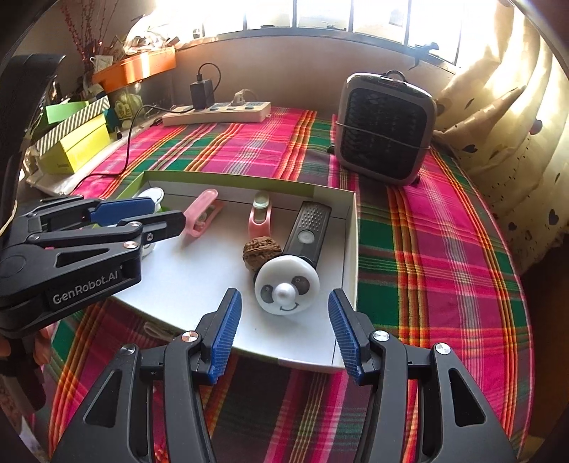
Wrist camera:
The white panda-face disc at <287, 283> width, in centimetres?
4 centimetres.
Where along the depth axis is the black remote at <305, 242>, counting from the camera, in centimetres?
16 centimetres.
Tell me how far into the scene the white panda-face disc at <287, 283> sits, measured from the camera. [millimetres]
140 millimetres.
